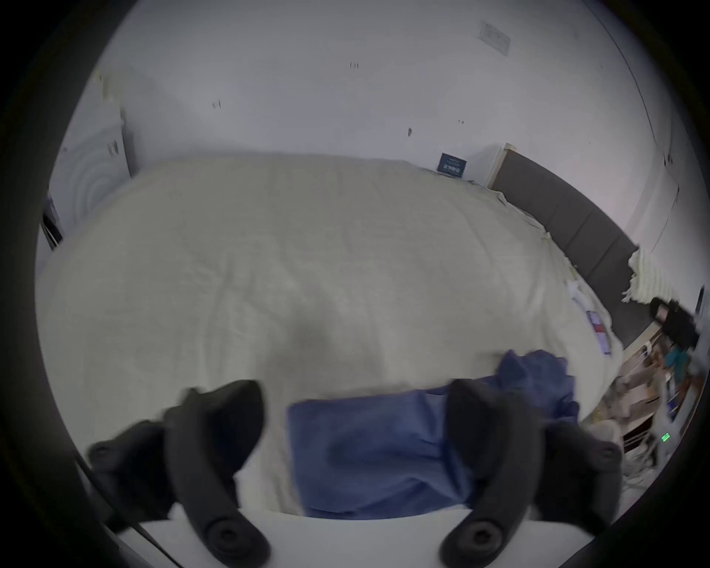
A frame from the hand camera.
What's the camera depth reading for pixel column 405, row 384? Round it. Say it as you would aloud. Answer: twenty-three centimetres
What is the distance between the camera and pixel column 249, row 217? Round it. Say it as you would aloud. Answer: thirty-nine centimetres
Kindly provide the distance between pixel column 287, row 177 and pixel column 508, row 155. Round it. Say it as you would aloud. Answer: one hundred twenty centimetres
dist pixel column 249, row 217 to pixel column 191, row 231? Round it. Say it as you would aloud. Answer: thirteen centimetres
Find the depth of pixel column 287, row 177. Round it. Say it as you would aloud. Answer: fifty-six centimetres
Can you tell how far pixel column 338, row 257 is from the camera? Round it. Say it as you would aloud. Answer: thirty-six centimetres
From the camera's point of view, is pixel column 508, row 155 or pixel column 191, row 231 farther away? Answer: pixel column 508, row 155
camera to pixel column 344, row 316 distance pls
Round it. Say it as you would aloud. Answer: twenty-eight centimetres
